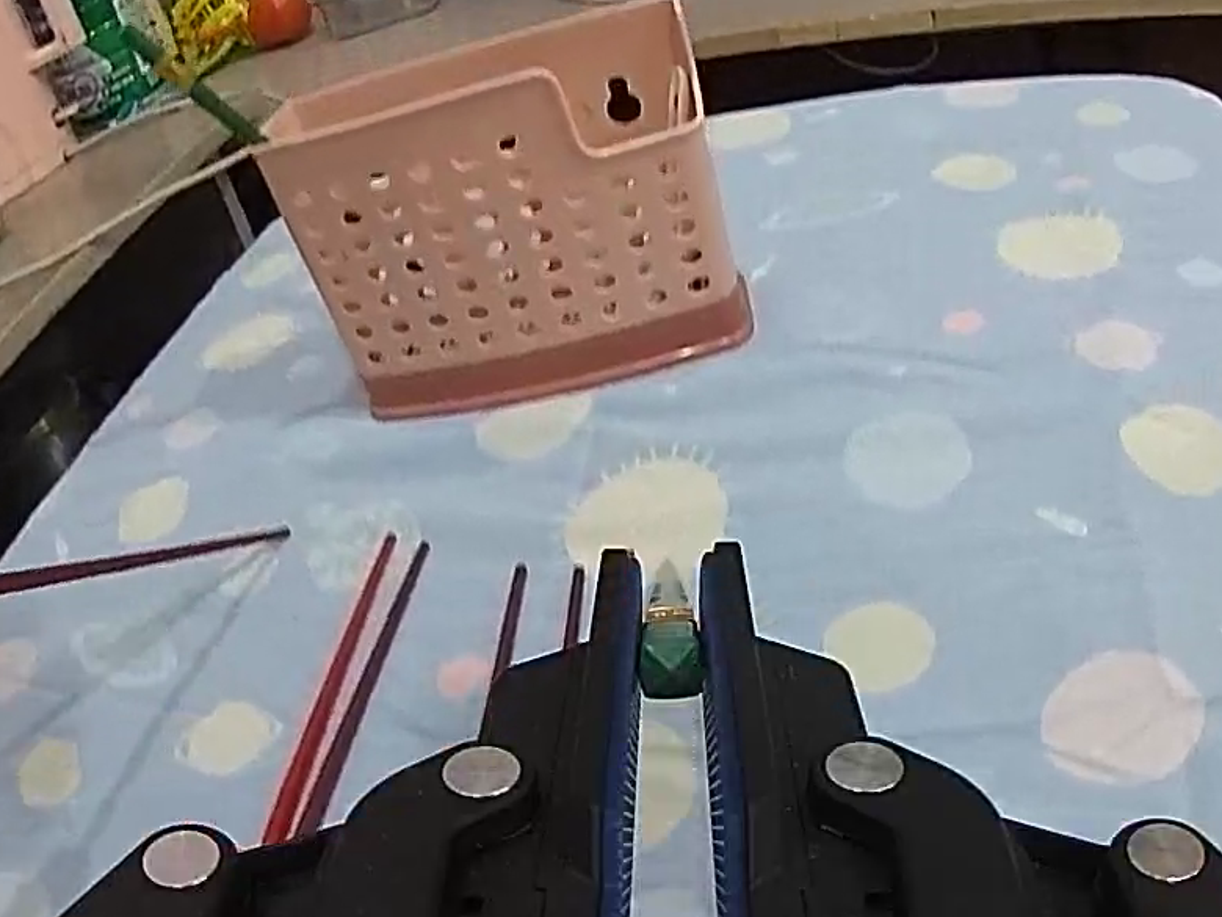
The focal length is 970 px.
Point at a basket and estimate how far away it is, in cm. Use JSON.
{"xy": [506, 218], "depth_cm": 38.6}
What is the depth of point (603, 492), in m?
0.370
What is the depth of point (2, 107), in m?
0.694
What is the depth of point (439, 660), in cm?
32.1
